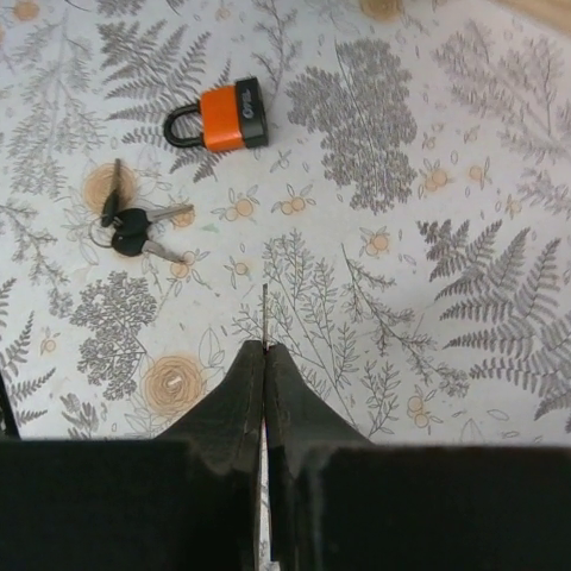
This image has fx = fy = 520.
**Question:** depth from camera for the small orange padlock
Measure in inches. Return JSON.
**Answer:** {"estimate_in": 13.6}

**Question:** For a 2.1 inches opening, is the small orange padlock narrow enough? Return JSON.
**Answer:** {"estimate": true}

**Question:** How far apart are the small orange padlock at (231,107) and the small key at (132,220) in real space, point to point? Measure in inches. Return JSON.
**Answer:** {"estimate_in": 4.0}

